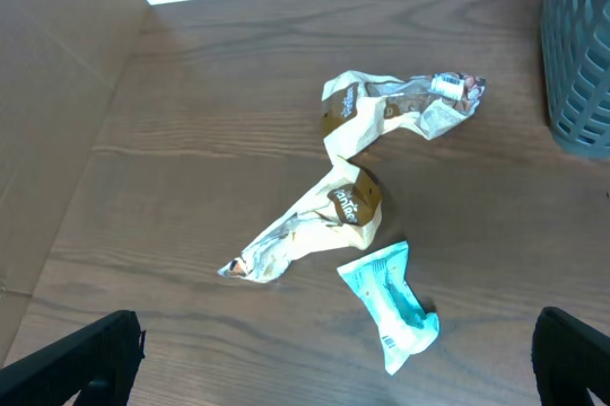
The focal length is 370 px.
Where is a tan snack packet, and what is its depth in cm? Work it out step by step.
Pixel: (373, 103)
Edge pixels: (323, 115), (470, 115)
Apparent size = 470 - 323 = 147 px
Real size: about 18.9 cm
Distance = focal length * real size / apparent size = 370 * 18.9 / 147 = 47.6 cm
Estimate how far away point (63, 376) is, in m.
0.070
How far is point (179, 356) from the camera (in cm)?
47.0
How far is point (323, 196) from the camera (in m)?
0.459
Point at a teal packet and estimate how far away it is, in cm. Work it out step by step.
Pixel: (373, 275)
Edge pixels: (371, 254), (419, 352)
Apparent size = sqrt((419 - 371)^2 + (352 - 254)^2) = 109 px
Real size: about 11.4 cm
Distance = focal length * real size / apparent size = 370 * 11.4 / 109 = 38.7 cm
